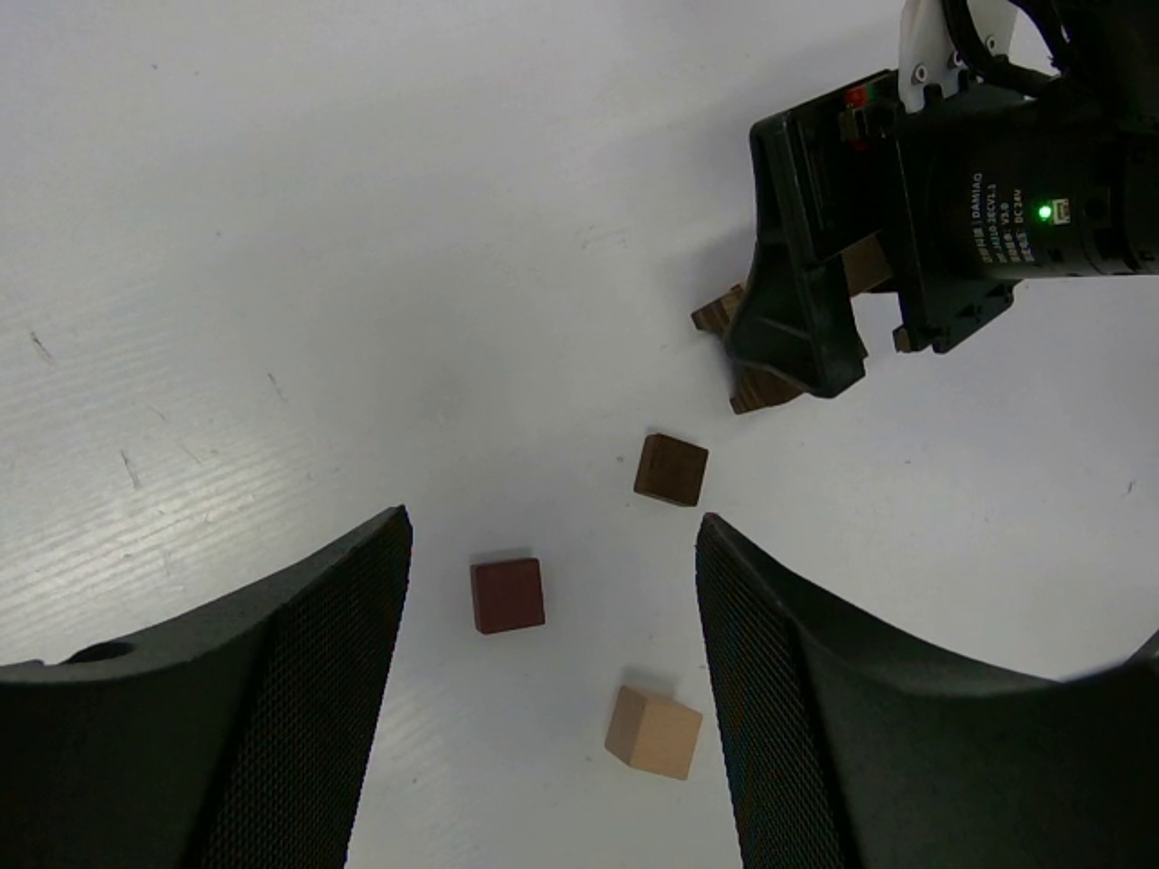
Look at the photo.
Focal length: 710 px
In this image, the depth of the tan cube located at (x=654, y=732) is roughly 311 millimeters.
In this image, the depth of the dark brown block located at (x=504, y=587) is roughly 311 millimeters.
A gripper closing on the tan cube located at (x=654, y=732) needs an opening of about 38 millimeters.
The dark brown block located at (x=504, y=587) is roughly 29 millimeters across.
